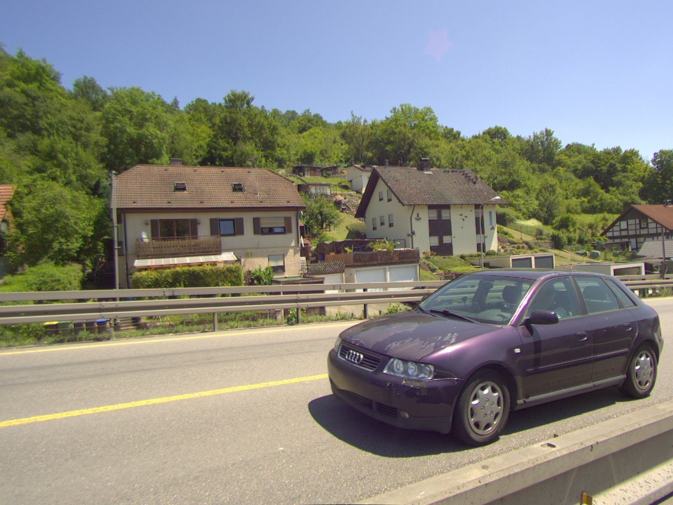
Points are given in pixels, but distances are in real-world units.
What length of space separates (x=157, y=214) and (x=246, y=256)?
6488 mm

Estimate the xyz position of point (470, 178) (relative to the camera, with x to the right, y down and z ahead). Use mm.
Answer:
(16458, -8678, 50272)

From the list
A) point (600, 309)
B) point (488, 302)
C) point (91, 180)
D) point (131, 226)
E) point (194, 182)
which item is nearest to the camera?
point (600, 309)

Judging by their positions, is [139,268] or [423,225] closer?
[139,268]

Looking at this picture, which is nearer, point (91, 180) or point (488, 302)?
point (488, 302)

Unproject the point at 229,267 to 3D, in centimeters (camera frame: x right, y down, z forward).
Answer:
(-665, 87, 2617)

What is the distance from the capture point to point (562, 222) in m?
68.3

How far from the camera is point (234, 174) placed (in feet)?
110

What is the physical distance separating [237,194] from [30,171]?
25922 mm

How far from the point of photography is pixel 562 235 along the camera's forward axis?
58.4 metres

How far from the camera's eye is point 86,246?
29.5 m

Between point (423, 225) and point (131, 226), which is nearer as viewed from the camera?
point (131, 226)

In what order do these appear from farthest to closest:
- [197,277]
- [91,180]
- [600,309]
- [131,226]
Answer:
[91,180]
[131,226]
[197,277]
[600,309]

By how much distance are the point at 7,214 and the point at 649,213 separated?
7520cm

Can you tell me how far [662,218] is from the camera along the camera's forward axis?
193 feet

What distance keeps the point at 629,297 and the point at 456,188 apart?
44.7 meters

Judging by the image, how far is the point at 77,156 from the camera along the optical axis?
44.7 m

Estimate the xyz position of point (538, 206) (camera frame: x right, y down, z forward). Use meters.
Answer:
(36.50, -7.98, 73.60)

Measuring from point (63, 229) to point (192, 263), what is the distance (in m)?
7.96

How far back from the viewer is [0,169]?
1422 inches

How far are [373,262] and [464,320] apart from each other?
2907 cm

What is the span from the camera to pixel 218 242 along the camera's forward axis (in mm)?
28393

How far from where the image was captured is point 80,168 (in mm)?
43741
